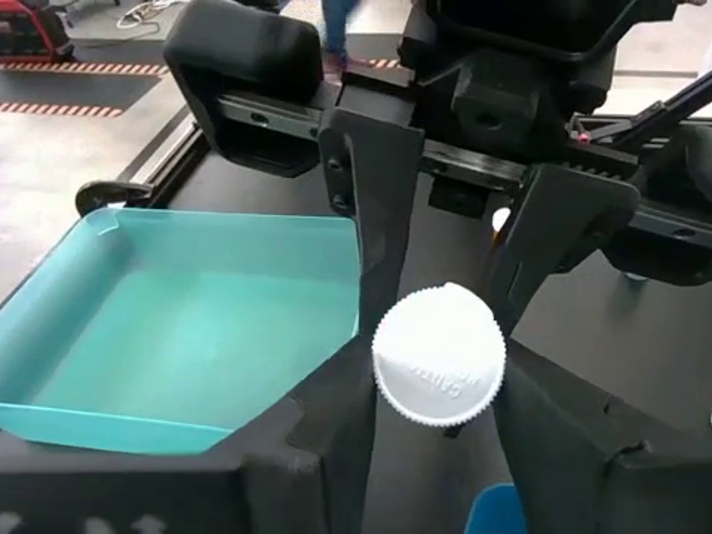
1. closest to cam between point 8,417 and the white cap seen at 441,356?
the white cap seen at 441,356
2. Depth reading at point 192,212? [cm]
about 40.7 centimeters
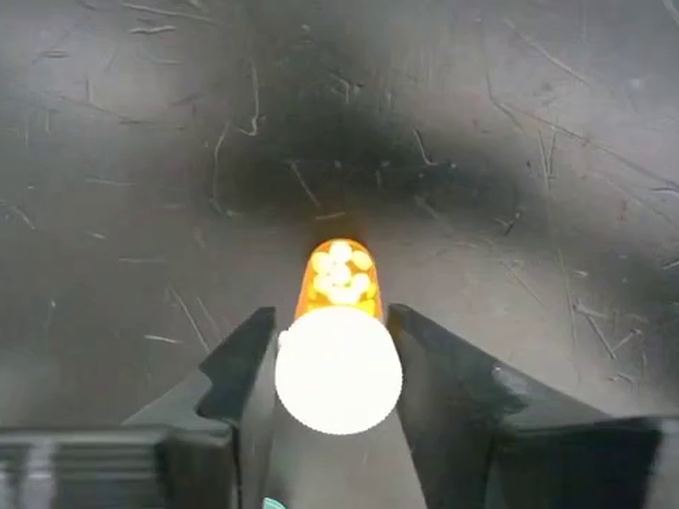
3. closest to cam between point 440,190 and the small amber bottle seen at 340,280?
the small amber bottle seen at 340,280
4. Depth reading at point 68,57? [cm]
about 13.8 centimeters
